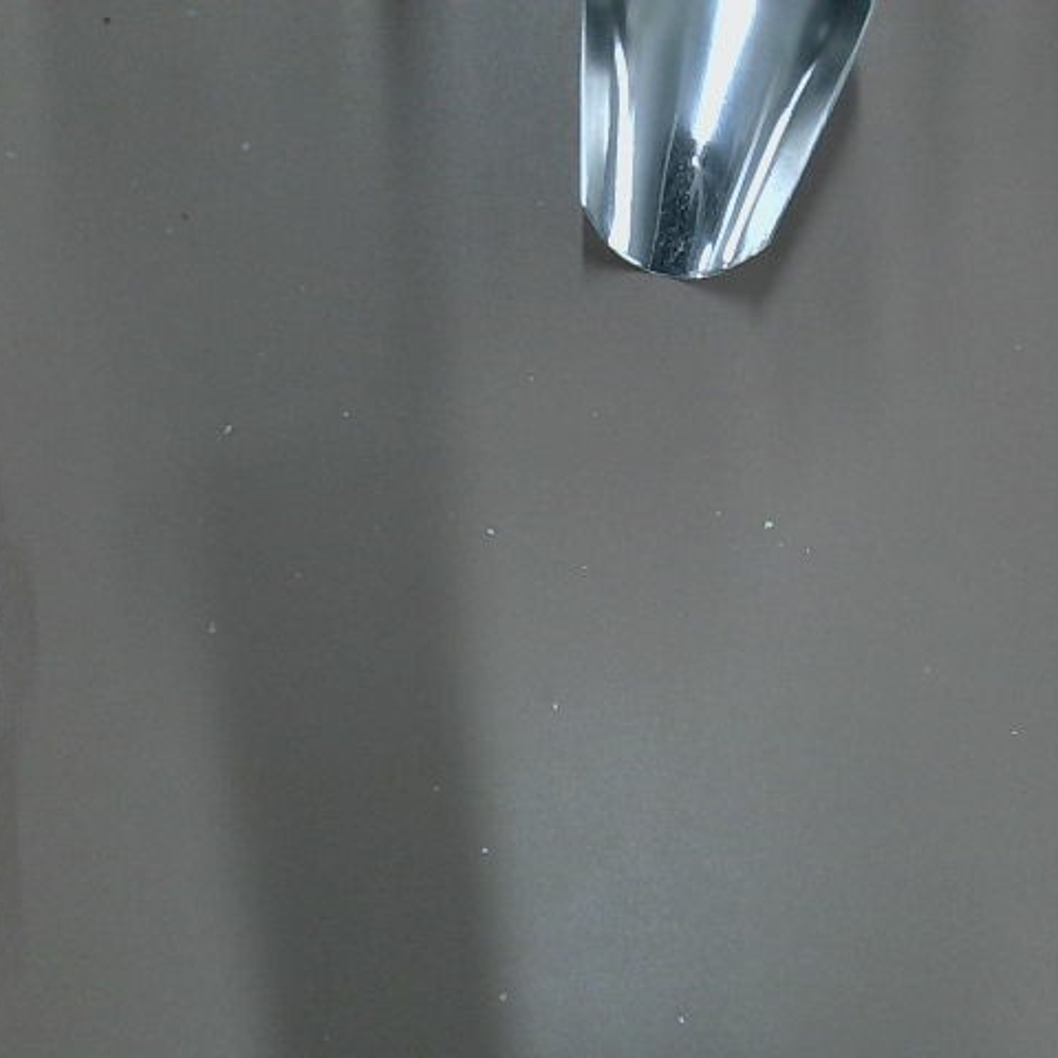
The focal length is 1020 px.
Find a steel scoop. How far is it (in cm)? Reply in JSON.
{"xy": [706, 93], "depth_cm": 34.8}
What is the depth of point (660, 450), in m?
0.377
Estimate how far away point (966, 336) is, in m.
0.377
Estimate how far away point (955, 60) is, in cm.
37.3
